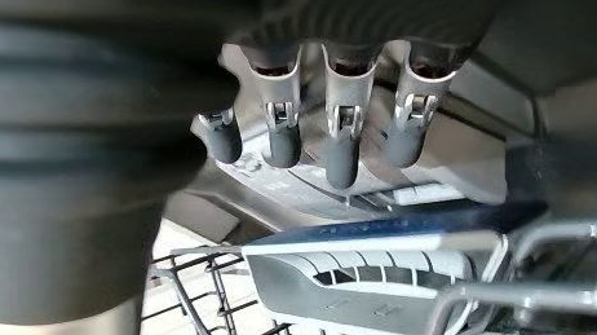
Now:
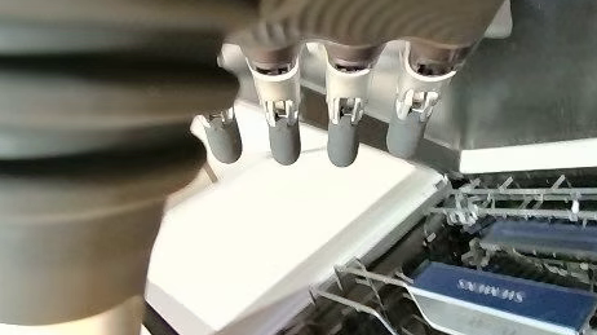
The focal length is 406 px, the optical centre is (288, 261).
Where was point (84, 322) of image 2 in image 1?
on the gripper
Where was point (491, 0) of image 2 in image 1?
on the gripper
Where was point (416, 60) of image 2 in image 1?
on the gripper
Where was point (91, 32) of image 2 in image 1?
on the gripper
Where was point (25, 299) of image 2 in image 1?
on the gripper
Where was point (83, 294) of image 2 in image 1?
on the gripper
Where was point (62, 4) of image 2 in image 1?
on the gripper
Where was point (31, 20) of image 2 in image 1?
on the gripper
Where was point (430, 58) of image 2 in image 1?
on the gripper
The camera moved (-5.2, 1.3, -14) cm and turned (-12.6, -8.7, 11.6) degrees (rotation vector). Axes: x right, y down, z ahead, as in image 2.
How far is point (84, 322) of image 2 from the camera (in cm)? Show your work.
Match in image 1: it moves with the camera, so can't triangulate
Estimated depth ~ 7.3 cm
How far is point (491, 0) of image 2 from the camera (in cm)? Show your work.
Match in image 1: it moves with the camera, so can't triangulate
Estimated depth ~ 7.6 cm
